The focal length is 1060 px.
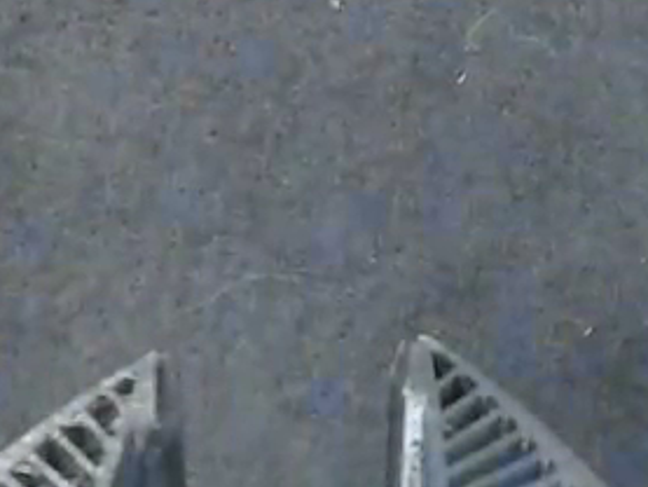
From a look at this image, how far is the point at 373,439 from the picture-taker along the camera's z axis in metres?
0.18

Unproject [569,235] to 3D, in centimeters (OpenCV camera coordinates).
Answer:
(4.3, -0.1, 18.8)

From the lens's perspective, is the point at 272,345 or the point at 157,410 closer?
the point at 157,410

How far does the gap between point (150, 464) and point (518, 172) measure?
98 millimetres

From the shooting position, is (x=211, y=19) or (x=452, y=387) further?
(x=211, y=19)

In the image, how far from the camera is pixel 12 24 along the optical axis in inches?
7.90

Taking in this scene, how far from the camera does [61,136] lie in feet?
0.64

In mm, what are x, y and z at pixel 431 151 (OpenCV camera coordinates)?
(19, -17, 193)

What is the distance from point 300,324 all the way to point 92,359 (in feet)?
0.12

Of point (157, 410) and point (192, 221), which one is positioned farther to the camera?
point (192, 221)

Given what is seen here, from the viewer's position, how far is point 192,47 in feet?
0.65

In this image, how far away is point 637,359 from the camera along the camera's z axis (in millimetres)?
181

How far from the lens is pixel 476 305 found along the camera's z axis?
0.18 m

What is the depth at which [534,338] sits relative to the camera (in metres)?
0.18

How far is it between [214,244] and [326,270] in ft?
0.07

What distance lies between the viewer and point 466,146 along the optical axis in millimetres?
193

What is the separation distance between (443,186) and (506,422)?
7.8 centimetres

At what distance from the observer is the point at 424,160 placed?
0.19m

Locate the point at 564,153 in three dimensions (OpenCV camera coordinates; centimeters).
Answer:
(4.3, -1.6, 19.3)

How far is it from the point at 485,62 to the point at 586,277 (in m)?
0.04

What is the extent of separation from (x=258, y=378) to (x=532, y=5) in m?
0.09
